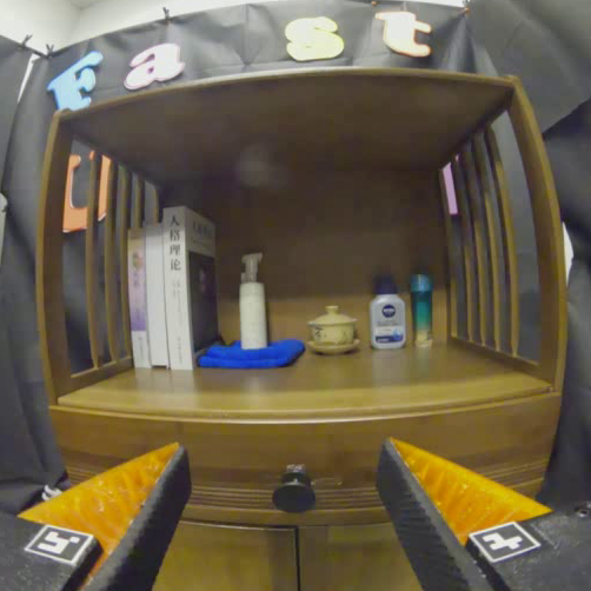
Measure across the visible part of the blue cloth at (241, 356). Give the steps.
Real size ≈ 15.5 cm
Edges: (198, 360), (302, 351)
Size in pixels = √((302 − 198)² + (360 − 351)²) = 104 px
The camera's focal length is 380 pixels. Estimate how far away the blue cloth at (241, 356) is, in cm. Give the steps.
Depth = focal length × real size ÷ size in pixels = 380 × 15.5 ÷ 104 = 56.6 cm
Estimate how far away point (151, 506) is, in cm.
9.0
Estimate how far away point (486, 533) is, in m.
0.065
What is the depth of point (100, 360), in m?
0.453
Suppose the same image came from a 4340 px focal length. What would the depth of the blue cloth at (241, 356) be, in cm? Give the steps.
Depth = focal length × real size ÷ size in pixels = 4340 × 15.5 ÷ 104 = 646.8 cm
